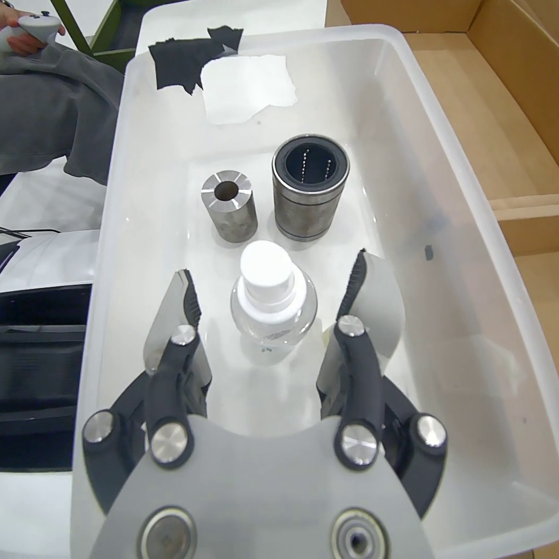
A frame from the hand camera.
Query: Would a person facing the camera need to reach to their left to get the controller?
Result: no
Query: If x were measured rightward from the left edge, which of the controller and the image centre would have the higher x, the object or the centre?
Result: the centre
